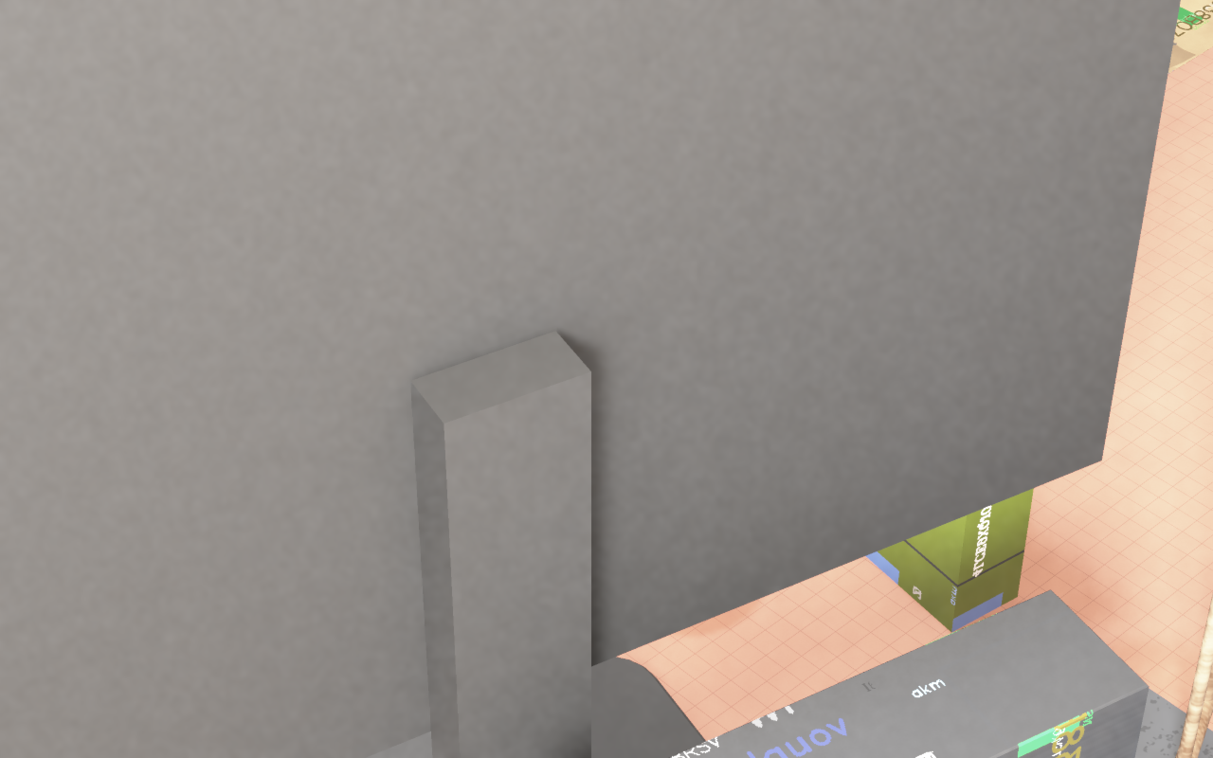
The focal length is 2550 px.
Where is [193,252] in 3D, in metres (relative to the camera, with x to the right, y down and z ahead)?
(-0.125, -0.038, 0.776)

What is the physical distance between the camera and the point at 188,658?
875 millimetres

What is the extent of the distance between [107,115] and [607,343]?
22.2cm

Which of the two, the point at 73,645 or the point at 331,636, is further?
the point at 331,636

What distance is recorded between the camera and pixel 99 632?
84.7 centimetres

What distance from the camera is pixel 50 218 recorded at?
0.742 m

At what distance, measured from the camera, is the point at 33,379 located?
0.773 meters

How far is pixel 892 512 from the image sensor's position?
1.028m

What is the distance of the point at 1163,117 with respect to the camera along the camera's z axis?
1473mm

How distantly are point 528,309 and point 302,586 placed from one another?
0.125 metres

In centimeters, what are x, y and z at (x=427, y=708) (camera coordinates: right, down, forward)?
(-6.7, 12.3, 95.3)

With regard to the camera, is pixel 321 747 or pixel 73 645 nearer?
pixel 73 645

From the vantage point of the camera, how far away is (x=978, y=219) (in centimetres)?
95.1

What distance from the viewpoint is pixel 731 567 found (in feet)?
3.268

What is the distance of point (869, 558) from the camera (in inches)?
46.73

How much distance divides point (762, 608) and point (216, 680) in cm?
34.5

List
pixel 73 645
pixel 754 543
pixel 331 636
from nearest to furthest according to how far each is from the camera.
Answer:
pixel 73 645, pixel 331 636, pixel 754 543

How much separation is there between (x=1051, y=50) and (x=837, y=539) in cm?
22.0

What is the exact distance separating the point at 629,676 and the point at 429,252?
13.62 inches

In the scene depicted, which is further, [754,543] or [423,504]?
[754,543]

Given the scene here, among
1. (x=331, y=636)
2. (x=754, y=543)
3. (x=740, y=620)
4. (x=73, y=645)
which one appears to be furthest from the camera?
(x=740, y=620)

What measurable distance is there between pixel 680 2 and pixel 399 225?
11.5 cm

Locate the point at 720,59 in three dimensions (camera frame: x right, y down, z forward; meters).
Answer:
(0.038, -0.105, 0.839)
